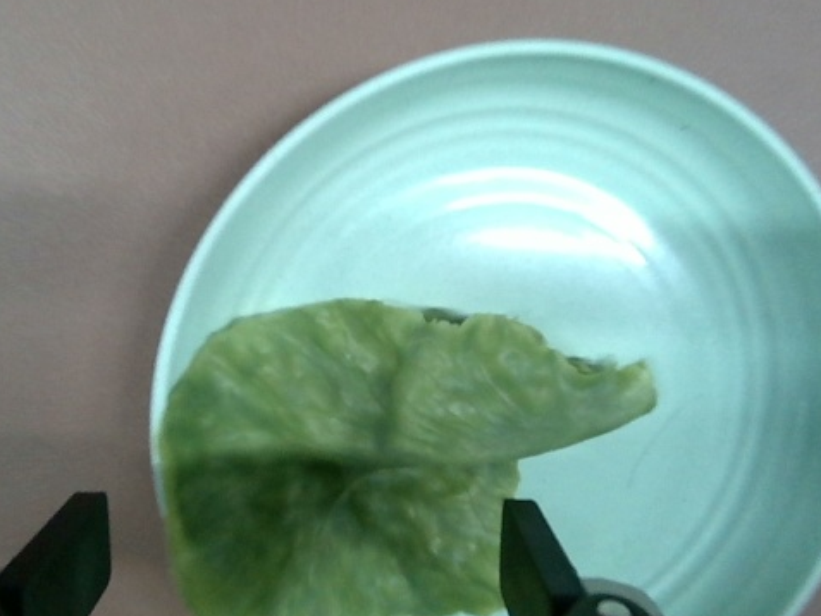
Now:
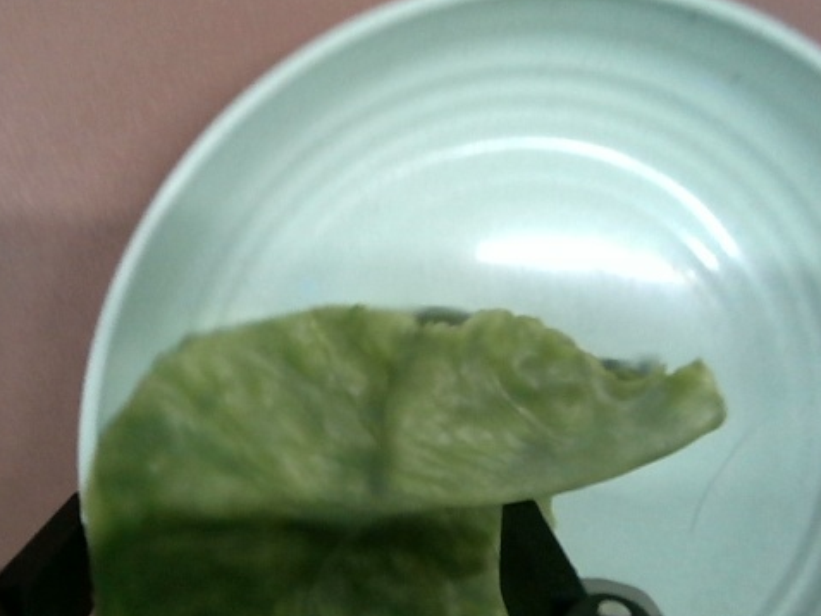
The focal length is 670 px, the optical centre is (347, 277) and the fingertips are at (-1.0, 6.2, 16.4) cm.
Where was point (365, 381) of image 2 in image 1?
[376, 361]
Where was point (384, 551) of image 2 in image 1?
[382, 492]
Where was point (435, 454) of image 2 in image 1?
[431, 423]
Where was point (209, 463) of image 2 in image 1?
[248, 420]
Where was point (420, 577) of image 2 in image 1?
[410, 514]
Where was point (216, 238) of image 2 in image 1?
[259, 241]
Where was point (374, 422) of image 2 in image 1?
[382, 394]
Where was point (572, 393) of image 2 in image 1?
[541, 381]
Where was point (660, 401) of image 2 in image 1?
[608, 391]
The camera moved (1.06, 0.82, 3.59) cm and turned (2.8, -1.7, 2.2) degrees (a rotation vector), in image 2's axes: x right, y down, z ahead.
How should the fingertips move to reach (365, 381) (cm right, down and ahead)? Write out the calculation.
Match in image 1: (376, 361)
Lens distortion: small
Corrected for the turn = (376, 361) rotated by (-2.8, 1.7, -2.2) degrees = (400, 393)
Parallax in x = 400 - 365 = 35 px
Pixels from centre = 400 - 347 = 53 px
Depth = (focal length * move right - pixels from centre * move ahead) / parallax = (670 * 1.06 - 53 * 3.59) / 35 = (710.2 - 190.27) / 35 = 519.93 / 35 = 14.9 cm
Right of the camera = (x - centre x) * depth / focal length = (365 - 347) * 14.9 / 670 = 0.4 cm
Down from the camera = (y - centre y) * depth / focal length = (381 - 277) * 14.9 / 670 = 2.3 cm
From the fingertips = (right, down, depth) - fingertips = (0.4, 2.3, 14.9) - (-1.0, 6.2, 16.4) = (1.4, -3.9, -1.5) cm
Would the fingertips close on that exact spot? no
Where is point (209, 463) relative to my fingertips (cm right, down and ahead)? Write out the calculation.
Match in image 1: (248, 420)
Lens distortion: small
Corrected for the turn = (248, 420) rotated by (-2.8, 1.7, -2.2) degrees = (273, 457)
Parallax in x = 273 - 209 = 64 px
Pixels from centre = 273 - 347 = -74 px
Depth = (focal length * move right - pixels from centre * move ahead) / parallax = (670 * 1.06 - (-74) * 3.59) / 64 = (710.2 - (-265.66)) / 64 = 975.86 / 64 = 15.2 cm
Right of the camera = (x - centre x) * depth / focal length = (209 - 347) * 15.2 / 670 = -3.1 cm
Down from the camera = (y - centre y) * depth / focal length = (463 - 277) * 15.2 / 670 = 4.2 cm
From the fingertips = (right, down, depth) - fingertips = (-3.1, 4.2, 15.2) - (-1.0, 6.2, 16.4) = (-2.1, -2.0, -1.2) cm
Would the fingertips close on that exact spot? no
